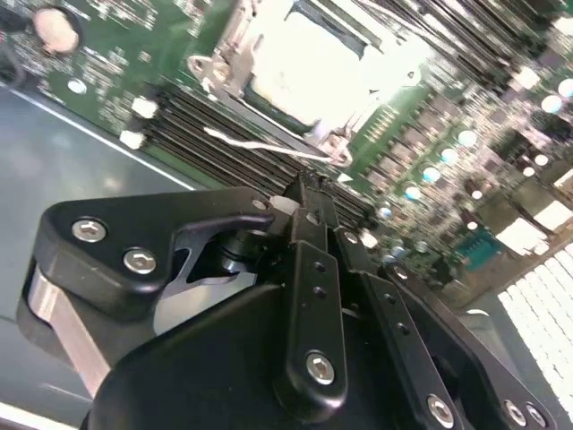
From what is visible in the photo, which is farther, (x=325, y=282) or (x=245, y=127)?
(x=245, y=127)

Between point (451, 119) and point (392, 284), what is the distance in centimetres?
12.7

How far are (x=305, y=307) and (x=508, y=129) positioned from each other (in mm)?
177

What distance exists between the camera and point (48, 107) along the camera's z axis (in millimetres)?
195

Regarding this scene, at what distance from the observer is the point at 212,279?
106 mm

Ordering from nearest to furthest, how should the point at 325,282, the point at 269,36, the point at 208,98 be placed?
the point at 325,282
the point at 269,36
the point at 208,98

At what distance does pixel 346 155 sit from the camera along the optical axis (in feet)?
0.67

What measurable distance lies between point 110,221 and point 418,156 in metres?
0.17

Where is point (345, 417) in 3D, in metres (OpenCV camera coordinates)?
(0.011, 0.036, 0.062)

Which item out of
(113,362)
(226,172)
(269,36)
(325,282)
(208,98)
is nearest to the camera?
(113,362)

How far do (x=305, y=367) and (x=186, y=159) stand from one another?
17.3 cm

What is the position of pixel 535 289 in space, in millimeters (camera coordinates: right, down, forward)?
(136, 41, 190)

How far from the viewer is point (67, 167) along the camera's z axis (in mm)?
206

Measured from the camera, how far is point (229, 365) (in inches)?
2.46

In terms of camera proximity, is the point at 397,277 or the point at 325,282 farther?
the point at 397,277

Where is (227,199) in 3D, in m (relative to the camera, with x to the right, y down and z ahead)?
(-0.017, -0.004, 0.105)

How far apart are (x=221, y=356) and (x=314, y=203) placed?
0.08 meters

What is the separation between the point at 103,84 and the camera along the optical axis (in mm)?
192

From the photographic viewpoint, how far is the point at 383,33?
0.553 ft

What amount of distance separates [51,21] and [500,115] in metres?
0.23

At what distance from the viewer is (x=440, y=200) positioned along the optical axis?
21.7 cm

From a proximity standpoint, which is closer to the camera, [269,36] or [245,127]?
[269,36]

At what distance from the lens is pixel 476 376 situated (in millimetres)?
85
